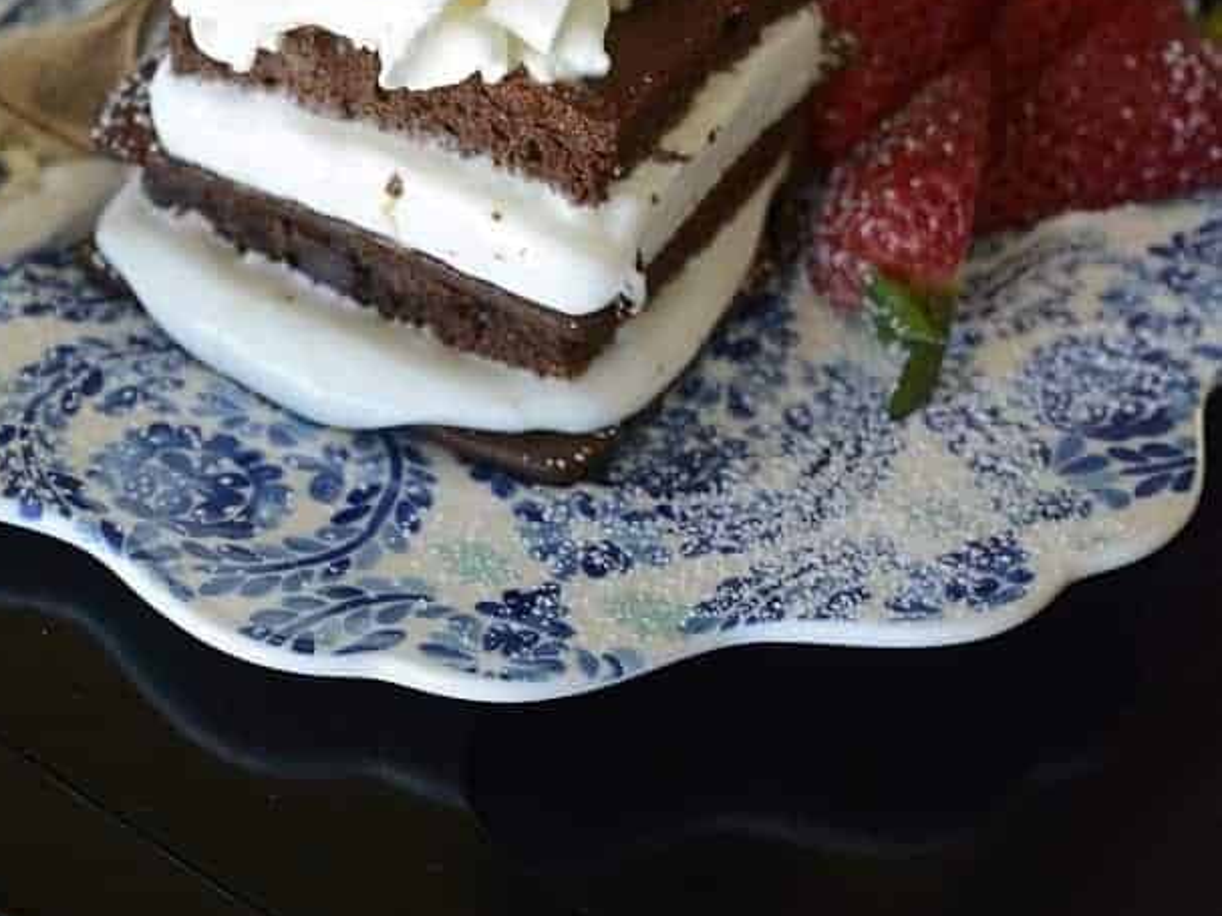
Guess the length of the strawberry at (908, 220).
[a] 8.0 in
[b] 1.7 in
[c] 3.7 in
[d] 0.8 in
[b]
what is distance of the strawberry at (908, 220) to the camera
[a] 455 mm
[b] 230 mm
[a]
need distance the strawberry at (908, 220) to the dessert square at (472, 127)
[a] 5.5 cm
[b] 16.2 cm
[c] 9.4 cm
[a]
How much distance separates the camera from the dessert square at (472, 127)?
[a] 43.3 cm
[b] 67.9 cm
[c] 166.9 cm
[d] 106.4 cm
[a]
